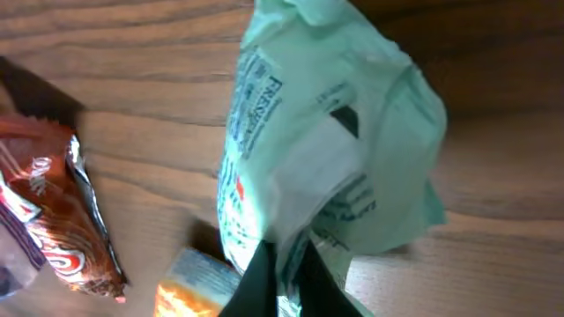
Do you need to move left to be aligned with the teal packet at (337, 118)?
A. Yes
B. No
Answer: B.
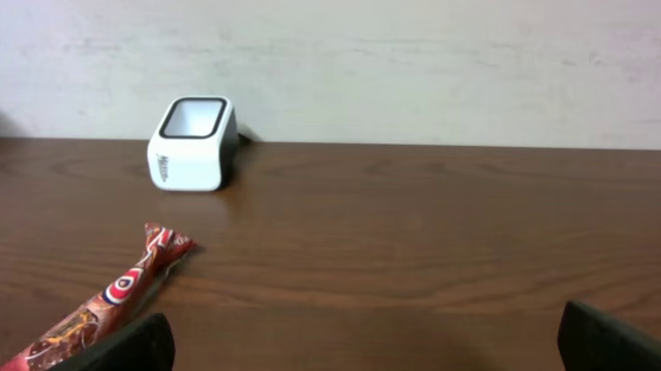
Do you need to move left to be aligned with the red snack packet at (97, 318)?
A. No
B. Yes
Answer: B.
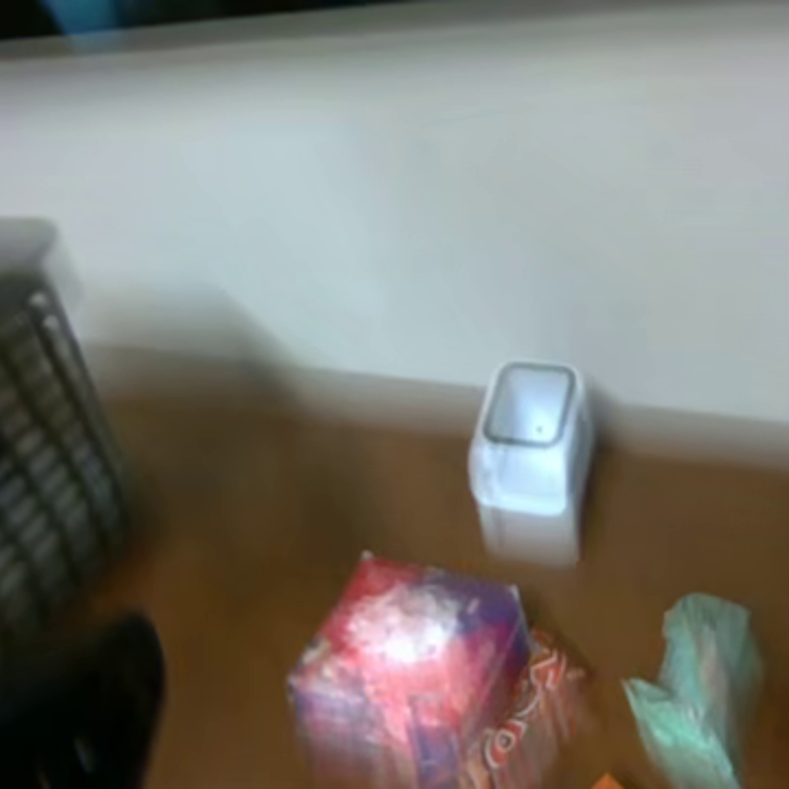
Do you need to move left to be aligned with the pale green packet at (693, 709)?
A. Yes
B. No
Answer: B.
